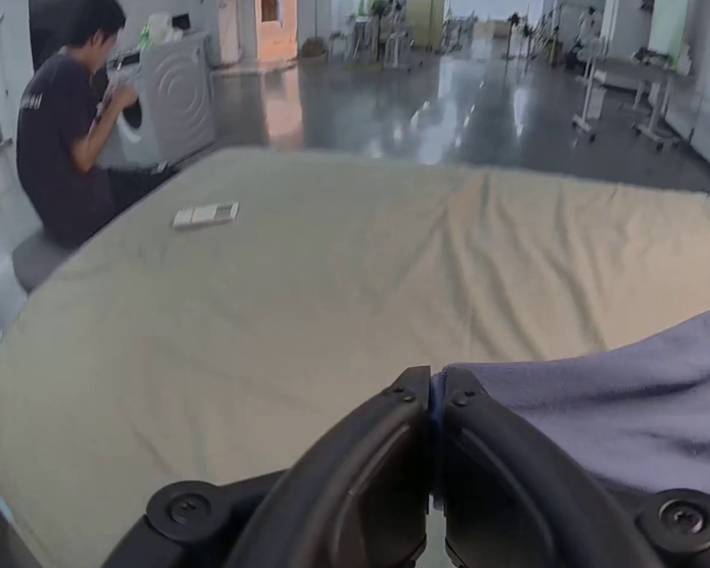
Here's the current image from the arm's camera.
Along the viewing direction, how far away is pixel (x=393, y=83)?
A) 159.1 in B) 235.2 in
A) 159.1 in
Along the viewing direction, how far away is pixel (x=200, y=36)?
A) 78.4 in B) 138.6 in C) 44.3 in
A) 78.4 in
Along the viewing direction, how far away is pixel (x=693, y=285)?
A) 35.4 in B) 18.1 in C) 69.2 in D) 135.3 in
B) 18.1 in
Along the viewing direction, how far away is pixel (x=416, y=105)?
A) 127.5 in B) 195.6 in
A) 127.5 in
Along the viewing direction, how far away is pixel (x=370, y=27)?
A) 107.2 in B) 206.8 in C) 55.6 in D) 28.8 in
B) 206.8 in
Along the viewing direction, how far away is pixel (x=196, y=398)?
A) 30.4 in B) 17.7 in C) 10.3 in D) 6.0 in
B) 17.7 in
